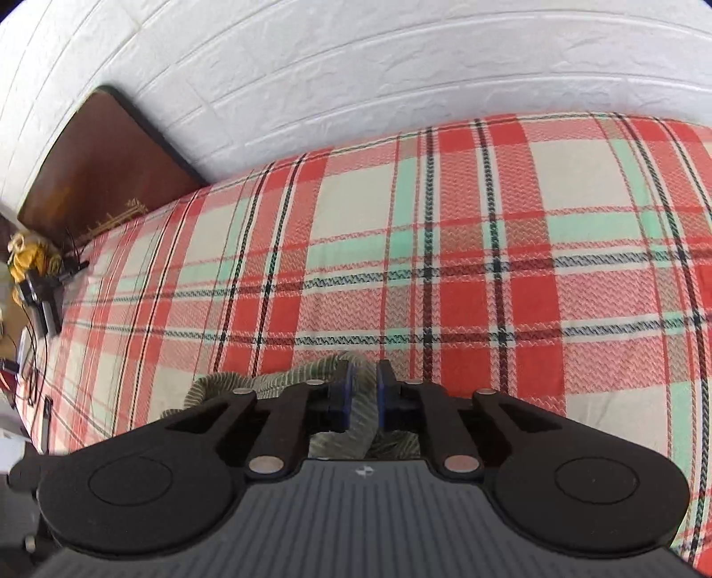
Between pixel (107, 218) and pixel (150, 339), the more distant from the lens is pixel (107, 218).
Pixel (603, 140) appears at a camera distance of 213 millimetres.
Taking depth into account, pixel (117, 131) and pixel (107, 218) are 298 millimetres apart.
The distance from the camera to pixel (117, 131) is 339 millimetres.
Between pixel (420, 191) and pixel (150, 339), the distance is 354 millimetres.
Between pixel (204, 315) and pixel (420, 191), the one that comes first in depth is pixel (420, 191).
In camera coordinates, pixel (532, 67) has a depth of 246 millimetres.
